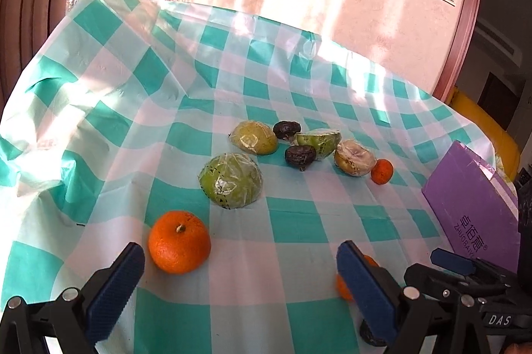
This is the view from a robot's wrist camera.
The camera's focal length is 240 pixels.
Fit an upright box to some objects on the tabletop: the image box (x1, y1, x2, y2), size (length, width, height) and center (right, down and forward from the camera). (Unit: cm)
plastic-wrapped green fruit: [198, 153, 263, 209], [5.3, 3.9, 3.3], [-3.2, 0.6, 21.3] cm

